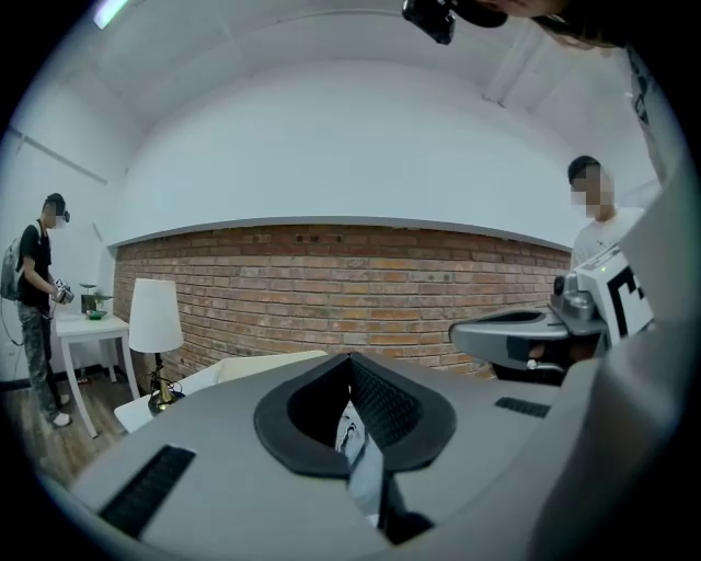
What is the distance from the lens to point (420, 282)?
747 mm

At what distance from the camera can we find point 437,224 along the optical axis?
653 millimetres

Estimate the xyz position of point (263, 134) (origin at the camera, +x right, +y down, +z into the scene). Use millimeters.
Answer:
(-479, -805, 696)

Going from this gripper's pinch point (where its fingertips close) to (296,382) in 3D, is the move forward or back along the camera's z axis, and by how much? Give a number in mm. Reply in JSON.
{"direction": "back", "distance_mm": 48}

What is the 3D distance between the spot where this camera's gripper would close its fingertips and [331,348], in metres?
0.681

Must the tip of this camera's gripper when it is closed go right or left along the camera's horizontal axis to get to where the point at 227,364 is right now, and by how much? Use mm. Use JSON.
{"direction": "left", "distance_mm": 392}

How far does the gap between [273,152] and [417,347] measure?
3.935 ft

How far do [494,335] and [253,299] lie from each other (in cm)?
88.6

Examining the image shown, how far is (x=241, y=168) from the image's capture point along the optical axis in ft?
2.228

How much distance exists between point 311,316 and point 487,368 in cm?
100.1

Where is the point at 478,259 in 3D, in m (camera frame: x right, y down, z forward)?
(0.698, -0.094, 0.753)

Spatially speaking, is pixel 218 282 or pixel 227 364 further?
pixel 218 282

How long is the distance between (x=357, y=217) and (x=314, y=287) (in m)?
0.367

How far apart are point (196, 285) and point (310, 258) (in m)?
0.733

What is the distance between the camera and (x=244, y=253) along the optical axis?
30.91 inches

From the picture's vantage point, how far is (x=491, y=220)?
0.623 m

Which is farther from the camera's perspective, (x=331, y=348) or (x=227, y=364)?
(x=331, y=348)

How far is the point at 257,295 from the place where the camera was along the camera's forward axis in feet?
2.493

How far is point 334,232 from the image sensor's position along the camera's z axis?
782 millimetres

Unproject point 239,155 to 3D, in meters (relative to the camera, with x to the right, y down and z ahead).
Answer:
(-0.602, -0.673, 0.689)

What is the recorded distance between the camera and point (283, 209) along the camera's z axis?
649 millimetres

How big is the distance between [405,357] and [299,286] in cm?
60.5

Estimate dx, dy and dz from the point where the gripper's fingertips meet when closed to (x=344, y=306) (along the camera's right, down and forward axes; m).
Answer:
(-0.026, 0.082, 0.634)

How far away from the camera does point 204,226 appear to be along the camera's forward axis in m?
0.686

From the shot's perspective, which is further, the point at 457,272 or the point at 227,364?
the point at 457,272
